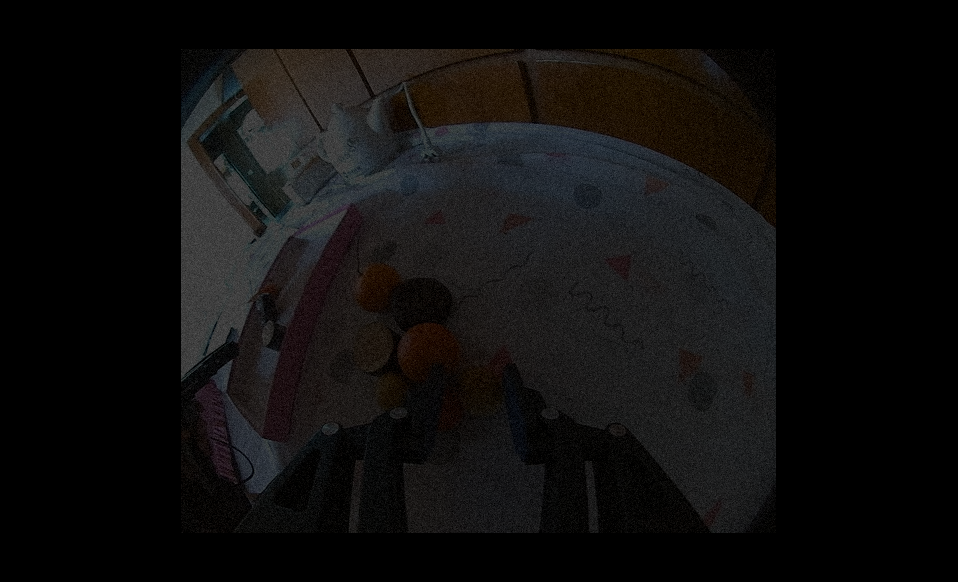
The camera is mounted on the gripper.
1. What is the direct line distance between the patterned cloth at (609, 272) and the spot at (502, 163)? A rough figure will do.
approximately 171 mm
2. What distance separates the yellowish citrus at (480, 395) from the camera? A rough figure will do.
approximately 117 mm
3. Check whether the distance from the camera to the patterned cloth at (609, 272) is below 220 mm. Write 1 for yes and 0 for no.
1
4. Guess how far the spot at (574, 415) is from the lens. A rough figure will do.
approximately 115 mm
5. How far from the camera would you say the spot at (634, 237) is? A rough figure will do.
approximately 161 mm
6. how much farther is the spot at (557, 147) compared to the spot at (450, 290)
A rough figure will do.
approximately 55 mm
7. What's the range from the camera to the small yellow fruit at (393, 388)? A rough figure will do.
approximately 127 mm
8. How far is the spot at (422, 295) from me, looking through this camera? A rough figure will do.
approximately 156 mm
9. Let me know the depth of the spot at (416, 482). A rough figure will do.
approximately 112 mm
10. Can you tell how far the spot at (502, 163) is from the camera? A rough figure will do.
approximately 222 mm
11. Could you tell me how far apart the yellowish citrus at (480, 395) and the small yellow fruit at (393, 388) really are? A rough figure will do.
approximately 54 mm
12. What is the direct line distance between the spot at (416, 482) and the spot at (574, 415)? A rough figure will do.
approximately 107 mm
